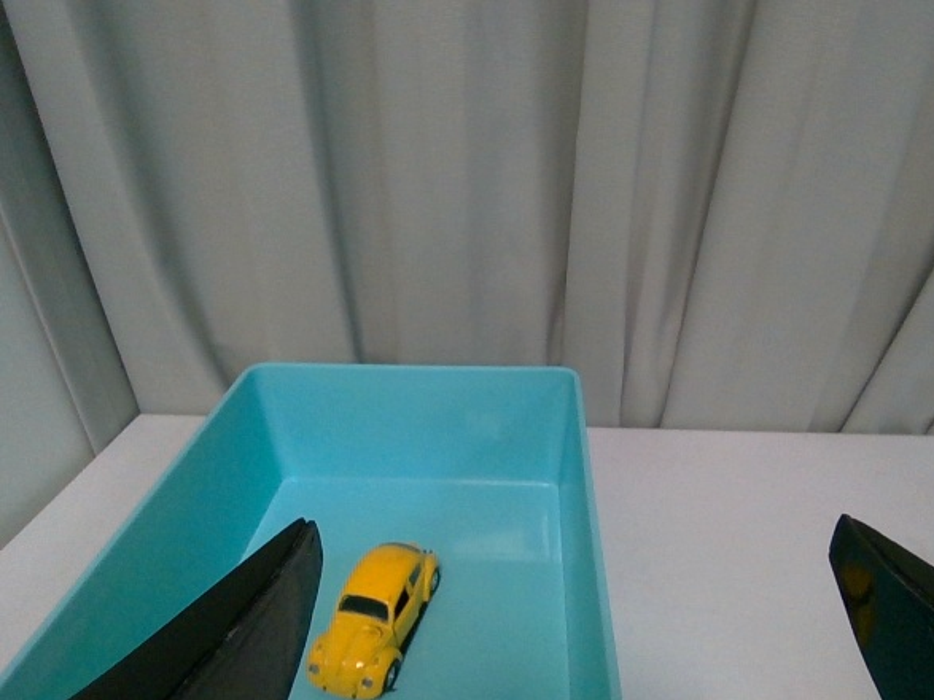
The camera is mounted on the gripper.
1. Is the teal bin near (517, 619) at a distance of less than 30 in from the tips of the gripper fingers? True or false?
True.
